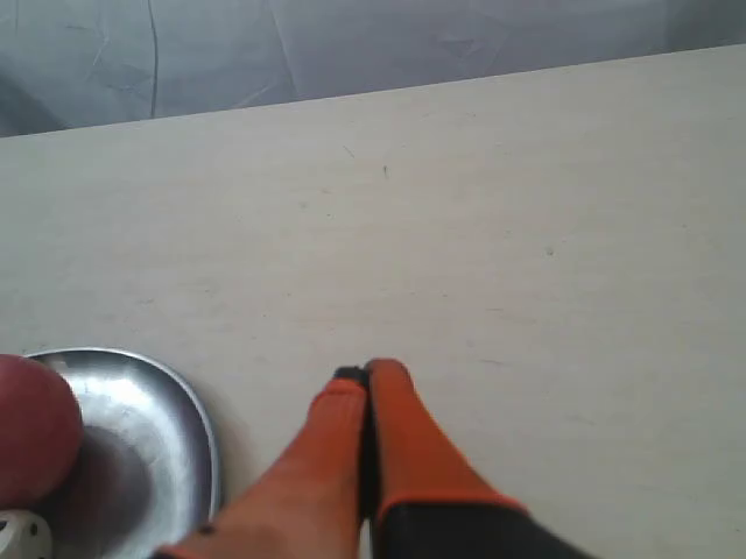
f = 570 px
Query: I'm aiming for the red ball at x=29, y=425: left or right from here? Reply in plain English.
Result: The red ball at x=29, y=425 is positioned to the gripper's left.
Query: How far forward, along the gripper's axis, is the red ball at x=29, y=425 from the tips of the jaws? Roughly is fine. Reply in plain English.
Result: The red ball at x=29, y=425 lies ahead of the gripper tips, along the gripper axis, by 6in.
